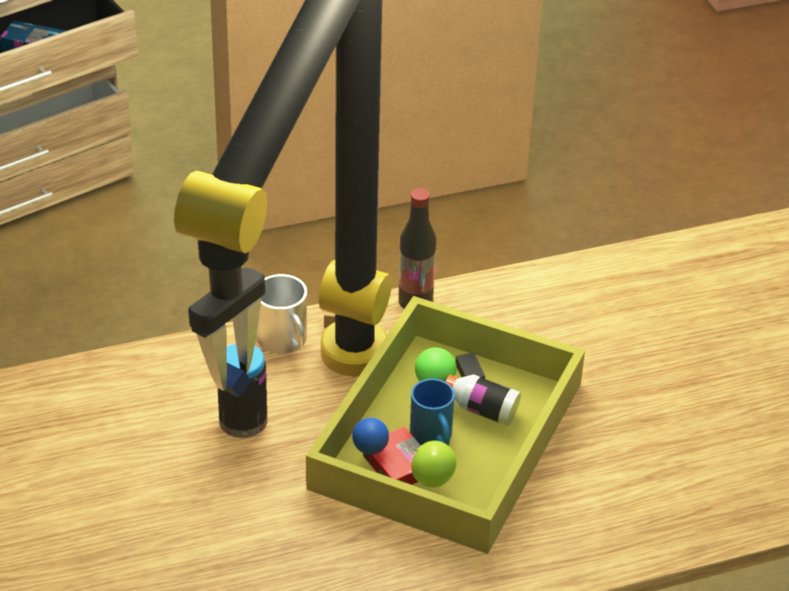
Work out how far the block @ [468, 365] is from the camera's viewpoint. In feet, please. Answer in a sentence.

I'd estimate 10.3 ft.

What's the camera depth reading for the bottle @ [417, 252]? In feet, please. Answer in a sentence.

The camera is 10.5 ft from the bottle @ [417, 252].

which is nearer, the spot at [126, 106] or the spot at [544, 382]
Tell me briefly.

The spot at [544, 382], it seems.

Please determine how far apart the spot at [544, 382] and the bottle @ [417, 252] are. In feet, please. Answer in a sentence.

That's roughly 1.0 ft.

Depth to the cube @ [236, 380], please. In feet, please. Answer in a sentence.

It's 8.7 ft away.

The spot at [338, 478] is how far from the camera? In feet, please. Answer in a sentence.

The depth is 9.6 ft.

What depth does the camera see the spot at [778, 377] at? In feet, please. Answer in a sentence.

The camera is 10.4 ft from the spot at [778, 377].

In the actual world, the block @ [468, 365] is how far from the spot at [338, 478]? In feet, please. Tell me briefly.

Just about 1.1 ft.

